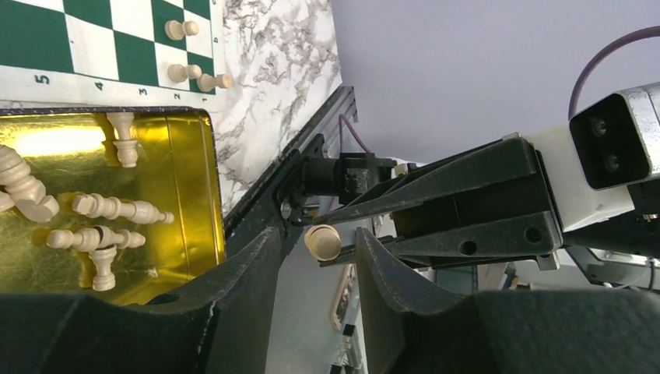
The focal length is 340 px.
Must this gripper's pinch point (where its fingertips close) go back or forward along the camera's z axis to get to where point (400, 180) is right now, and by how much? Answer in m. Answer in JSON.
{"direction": "forward", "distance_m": 0.075}

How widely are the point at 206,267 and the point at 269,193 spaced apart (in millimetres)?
182

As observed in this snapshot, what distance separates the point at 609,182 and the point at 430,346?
0.175 metres

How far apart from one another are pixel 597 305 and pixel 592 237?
0.790ft

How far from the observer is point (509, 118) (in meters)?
0.721

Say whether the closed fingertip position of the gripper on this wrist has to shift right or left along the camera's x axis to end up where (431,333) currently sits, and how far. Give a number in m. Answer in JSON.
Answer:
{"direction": "right", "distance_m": 0.021}

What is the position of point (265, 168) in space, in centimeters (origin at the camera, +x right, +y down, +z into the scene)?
(-9.4, -3.1, 47.1)

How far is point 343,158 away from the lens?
0.513 m

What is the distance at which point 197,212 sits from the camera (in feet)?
0.997

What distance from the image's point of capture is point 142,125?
0.889ft

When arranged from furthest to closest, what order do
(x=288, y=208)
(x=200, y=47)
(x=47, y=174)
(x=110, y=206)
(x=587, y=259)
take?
(x=587, y=259) → (x=288, y=208) → (x=200, y=47) → (x=110, y=206) → (x=47, y=174)

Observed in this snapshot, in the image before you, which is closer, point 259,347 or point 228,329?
point 228,329

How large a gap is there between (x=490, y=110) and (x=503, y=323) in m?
0.784

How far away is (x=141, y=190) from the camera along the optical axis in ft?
0.904

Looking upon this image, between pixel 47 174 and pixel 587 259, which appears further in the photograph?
pixel 587 259

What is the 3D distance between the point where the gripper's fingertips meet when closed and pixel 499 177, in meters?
0.107

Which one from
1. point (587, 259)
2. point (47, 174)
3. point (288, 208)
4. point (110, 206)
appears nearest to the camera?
point (47, 174)

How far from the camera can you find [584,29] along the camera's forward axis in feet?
1.944

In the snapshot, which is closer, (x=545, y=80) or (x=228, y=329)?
(x=228, y=329)

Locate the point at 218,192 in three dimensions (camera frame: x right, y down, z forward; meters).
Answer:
(-0.100, 0.001, 0.294)

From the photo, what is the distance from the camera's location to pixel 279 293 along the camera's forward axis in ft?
1.697

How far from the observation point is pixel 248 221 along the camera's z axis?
0.437m

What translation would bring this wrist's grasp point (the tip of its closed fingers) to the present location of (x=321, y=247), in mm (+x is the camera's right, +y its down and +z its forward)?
(1, 11, 30)

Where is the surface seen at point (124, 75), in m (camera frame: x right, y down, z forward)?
(-0.162, -0.090, 0.259)

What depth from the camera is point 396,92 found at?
29.92 inches

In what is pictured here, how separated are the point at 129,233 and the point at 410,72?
638mm

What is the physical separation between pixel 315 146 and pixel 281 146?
0.112 meters
